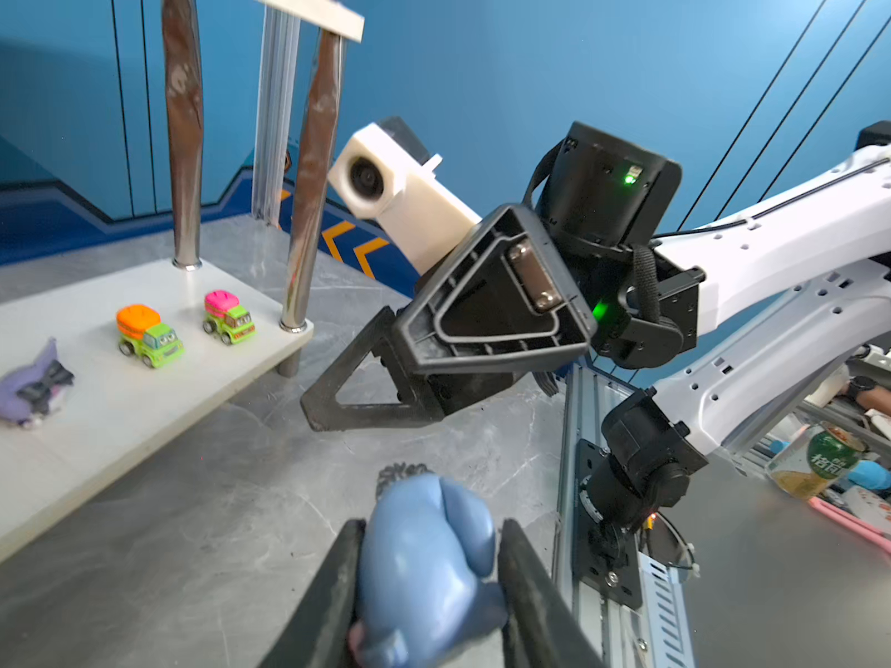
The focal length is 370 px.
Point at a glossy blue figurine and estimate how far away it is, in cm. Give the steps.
Pixel: (428, 606)
Opposite edges: (358, 570), (491, 570)
Span in pixels = 491 - 358 = 133 px
True span ≈ 2.8 cm
Distance from the camera = focal length * true span / span in pixels = 370 * 2.8 / 133 = 7.8 cm
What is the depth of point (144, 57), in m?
0.53
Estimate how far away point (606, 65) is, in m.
0.55
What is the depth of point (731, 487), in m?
0.59
